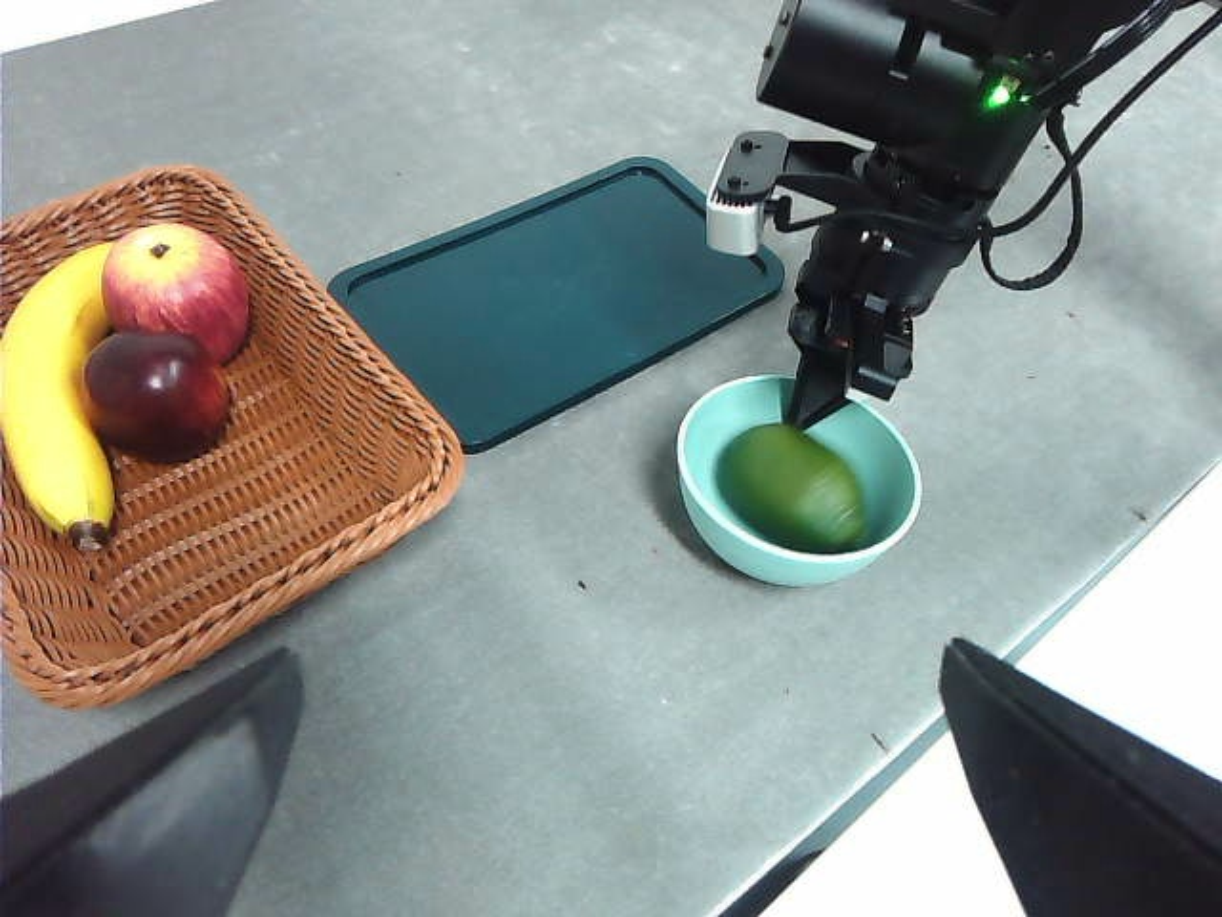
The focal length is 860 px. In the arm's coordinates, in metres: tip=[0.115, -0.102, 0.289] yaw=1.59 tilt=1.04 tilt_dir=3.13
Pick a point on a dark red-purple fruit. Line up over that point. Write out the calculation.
Dark red-purple fruit: pixel (155, 388)
Where the gripper would land: below the picture
Gap right in the picture ≈ -0.212 m
Gap up in the picture ≈ 0.228 m
Picture right, in the arm's axes = (cos(yaw), sin(yaw)) = (cos(1.59), sin(1.59)) = (-0.019, 1.000)
Picture up, in the arm's axes = (-sin(yaw), cos(yaw)) = (-1.000, -0.019)
Move = gap right × picture right + gap up × picture up = -0.212 × (-0.019, 1.000) + 0.228 × (-1.000, -0.019) = (-0.224, -0.216) m
Goal = tip + move = (0.115, -0.102) + (-0.224, -0.216) = (-0.109, -0.318) m
Length of the move = √((-0.224)² + (-0.216)²) = 0.311 m
Lined up before the move (within 0.02 m)? 0.311 ≥ 0.02, so no
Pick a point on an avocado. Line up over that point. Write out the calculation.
Avocado: pixel (793, 488)
Where the gripper would land: below the picture
Gap right in the picture ≈ 0.093 m
Gap up in the picture ≈ 0.202 m
Picture right, in the arm's axes = (cos(yaw), sin(yaw)) = (cos(1.59), sin(1.59)) = (-0.019, 1.000)
Picture up, in the arm's axes = (-sin(yaw), cos(yaw)) = (-1.000, -0.019)
Move = gap right × picture right + gap up × picture up = 0.093 × (-0.019, 1.000) + 0.202 × (-1.000, -0.019) = (-0.204, 0.089) m
Goal = tip + move = (0.115, -0.102) + (-0.204, 0.089) = (-0.089, -0.013) m
Length of the move = √((-0.204)² + 0.089²) = 0.223 m
Lined up before the move (within 0.02 m)? 0.223 ≥ 0.02, so no
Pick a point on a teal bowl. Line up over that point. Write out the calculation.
Teal bowl: pixel (883, 547)
Where the gripper would land: below the picture
Gap right in the picture ≈ 0.129 m
Gap up in the picture ≈ 0.166 m
Picture right, in the arm's axes = (cos(yaw), sin(yaw)) = (cos(1.59), sin(1.59)) = (-0.019, 1.000)
Picture up, in the arm's axes = (-sin(yaw), cos(yaw)) = (-1.000, -0.019)
Move = gap right × picture right + gap up × picture up = 0.129 × (-0.019, 1.000) + 0.166 × (-1.000, -0.019) = (-0.168, 0.126) m
Goal = tip + move = (0.115, -0.102) + (-0.168, 0.126) = (-0.053, 0.024) m
Length of the move = √((-0.168)² + 0.126²) = 0.210 m
Lined up before the move (within 0.02 m)? 0.210 ≥ 0.02, so no
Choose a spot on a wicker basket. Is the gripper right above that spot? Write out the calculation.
Wicker basket: pixel (365, 480)
Where the gripper would land: below the picture
Gap right in the picture ≈ -0.124 m
Gap up in the picture ≈ 0.221 m
Picture right, in the arm's axes = (cos(yaw), sin(yaw)) = (cos(1.59), sin(1.59)) = (-0.019, 1.000)
Picture up, in the arm's axes = (-sin(yaw), cos(yaw)) = (-1.000, -0.019)
Move = gap right × picture right + gap up × picture up = -0.124 × (-0.019, 1.000) + 0.221 × (-1.000, -0.019) = (-0.219, -0.128) m
Goal = tip + move = (0.115, -0.102) + (-0.219, -0.128) = (-0.104, -0.230) m
Length of the move = √((-0.219)² + (-0.128)²) = 0.254 m
Lined up (within 0.02 m)? 0.254 ≥ 0.02, so no
